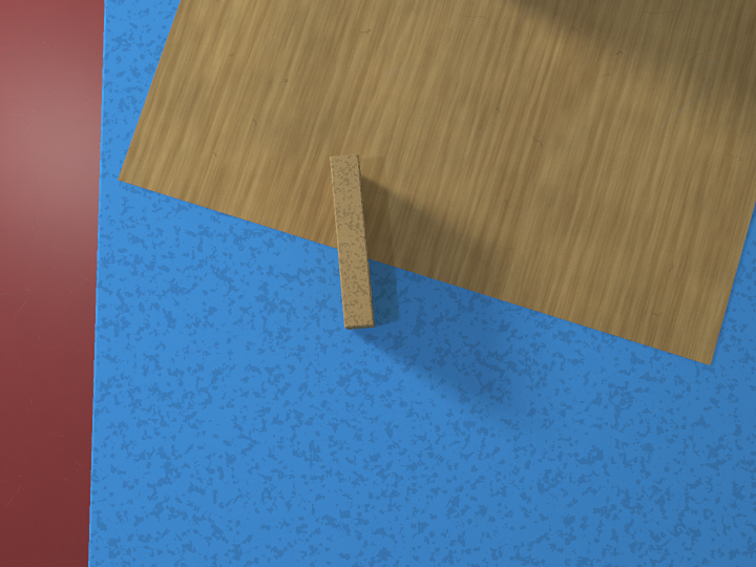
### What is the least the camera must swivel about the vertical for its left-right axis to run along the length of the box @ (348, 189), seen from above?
85°

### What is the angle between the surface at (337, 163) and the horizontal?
1°

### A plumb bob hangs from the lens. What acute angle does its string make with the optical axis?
5°

